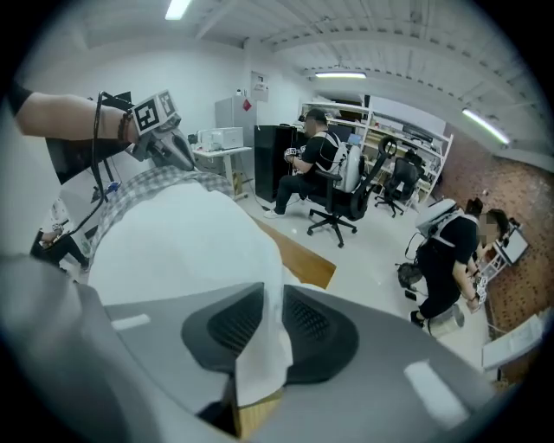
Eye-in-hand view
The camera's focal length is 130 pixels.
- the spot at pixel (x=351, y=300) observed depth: 2.8 ft.
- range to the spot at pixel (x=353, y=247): 4.2 ft.
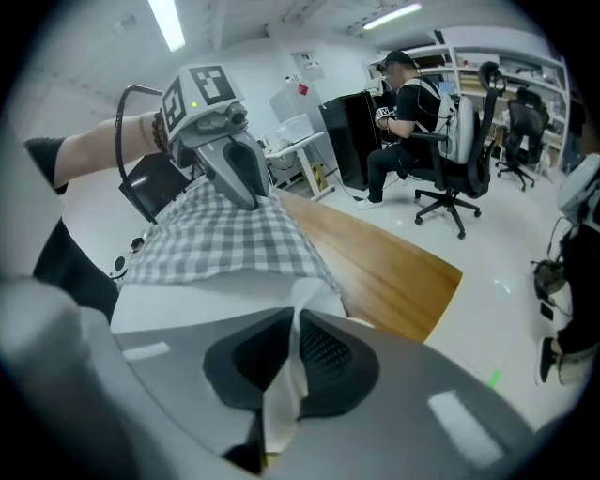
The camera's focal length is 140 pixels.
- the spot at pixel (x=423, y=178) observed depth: 2.5 ft.
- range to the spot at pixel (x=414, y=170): 2.6 ft.
